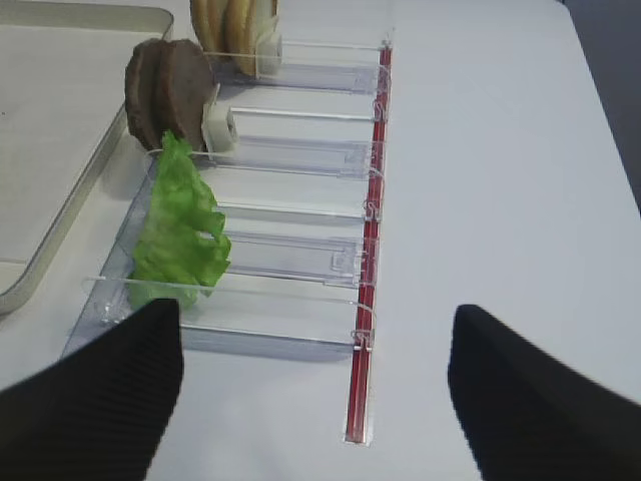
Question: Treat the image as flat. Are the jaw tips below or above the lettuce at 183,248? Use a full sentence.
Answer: The jaw tips appear below the lettuce at 183,248 in the image.

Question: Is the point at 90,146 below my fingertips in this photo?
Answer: No.

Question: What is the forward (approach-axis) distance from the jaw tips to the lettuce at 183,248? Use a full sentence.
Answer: The fingertips would come level with the lettuce at 183,248 after a forward move of 168 mm.

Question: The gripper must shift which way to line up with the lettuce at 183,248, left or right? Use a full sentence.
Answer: The lateral correction needed for the lettuce at 183,248 is to the left.

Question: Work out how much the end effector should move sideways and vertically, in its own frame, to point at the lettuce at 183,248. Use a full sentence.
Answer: The in-plane displacement from the gripper axis to the lettuce at 183,248 amounts to 84 mm left and 54 mm down.

